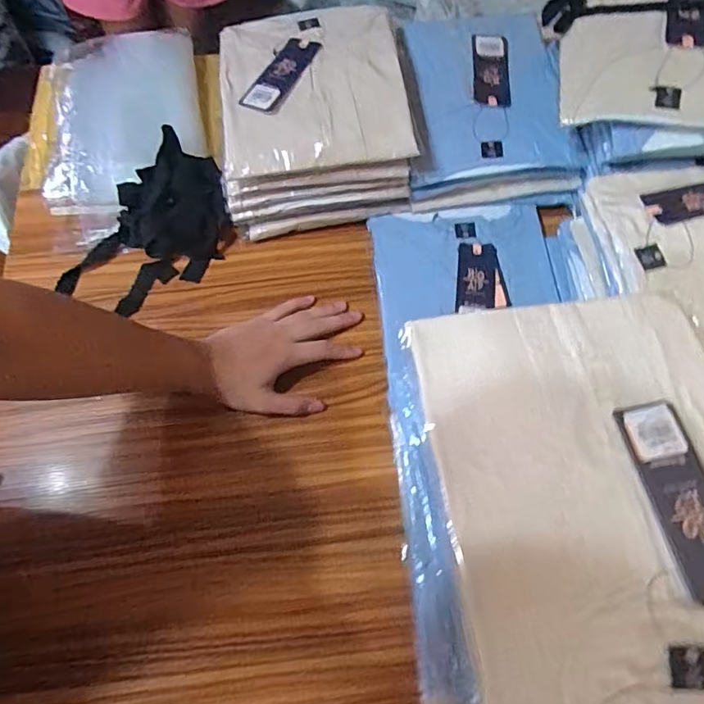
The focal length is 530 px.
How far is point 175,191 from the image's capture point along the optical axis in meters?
0.65

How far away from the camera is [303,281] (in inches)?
25.44

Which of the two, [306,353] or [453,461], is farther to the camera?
[306,353]

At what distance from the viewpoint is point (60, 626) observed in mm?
501

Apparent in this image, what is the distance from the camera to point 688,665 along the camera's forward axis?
0.29 m

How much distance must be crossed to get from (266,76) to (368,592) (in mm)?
573

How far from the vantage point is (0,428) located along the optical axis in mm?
571

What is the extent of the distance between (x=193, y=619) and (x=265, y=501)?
12.2 cm

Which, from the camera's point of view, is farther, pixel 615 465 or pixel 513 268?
pixel 513 268

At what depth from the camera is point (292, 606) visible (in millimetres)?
508

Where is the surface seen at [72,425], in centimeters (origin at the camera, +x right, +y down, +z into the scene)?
(-30.0, 7.9, 57.5)

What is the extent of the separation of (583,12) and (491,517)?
0.56 metres

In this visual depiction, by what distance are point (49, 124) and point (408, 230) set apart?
50.5cm

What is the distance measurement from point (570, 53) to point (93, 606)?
0.75 m

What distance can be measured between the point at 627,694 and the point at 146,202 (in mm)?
660

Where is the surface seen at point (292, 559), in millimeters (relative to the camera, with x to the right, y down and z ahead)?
(-58, 203, 524)

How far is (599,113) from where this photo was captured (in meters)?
0.54

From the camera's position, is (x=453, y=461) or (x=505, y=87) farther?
(x=505, y=87)

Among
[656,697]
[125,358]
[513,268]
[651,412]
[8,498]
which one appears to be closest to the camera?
[656,697]

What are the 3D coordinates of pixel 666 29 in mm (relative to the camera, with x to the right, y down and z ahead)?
(323, -332, 537)

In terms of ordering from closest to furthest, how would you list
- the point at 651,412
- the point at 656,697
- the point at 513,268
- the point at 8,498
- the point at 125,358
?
the point at 656,697 → the point at 651,412 → the point at 125,358 → the point at 8,498 → the point at 513,268

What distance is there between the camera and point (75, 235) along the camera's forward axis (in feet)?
2.17

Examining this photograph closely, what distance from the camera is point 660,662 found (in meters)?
0.30
